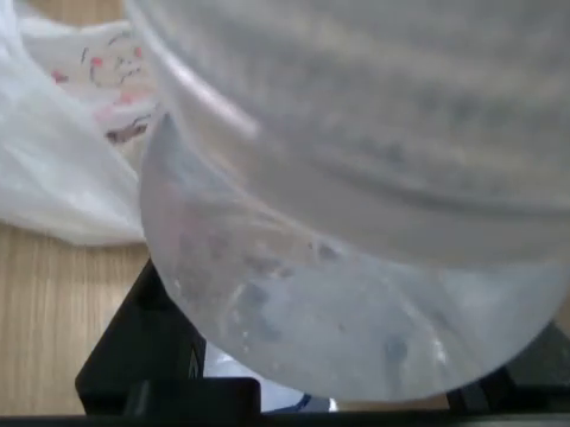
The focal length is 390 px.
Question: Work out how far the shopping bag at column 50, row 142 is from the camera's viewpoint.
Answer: 259 millimetres.

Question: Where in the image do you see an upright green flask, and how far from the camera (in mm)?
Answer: Upright green flask not visible.

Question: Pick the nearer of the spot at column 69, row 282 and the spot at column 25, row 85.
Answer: The spot at column 25, row 85.

